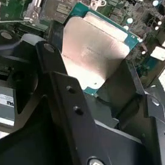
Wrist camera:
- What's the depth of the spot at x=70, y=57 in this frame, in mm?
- 149mm or so.
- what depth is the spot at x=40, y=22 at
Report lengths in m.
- That's 0.341m.
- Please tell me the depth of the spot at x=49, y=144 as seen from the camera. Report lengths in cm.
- I'd estimate 7.1cm.
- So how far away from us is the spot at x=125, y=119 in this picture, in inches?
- It's roughly 5.0in from the lens.
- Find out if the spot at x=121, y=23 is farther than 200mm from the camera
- yes
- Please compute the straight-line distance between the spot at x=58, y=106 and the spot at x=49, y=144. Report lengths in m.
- roughly 0.012m
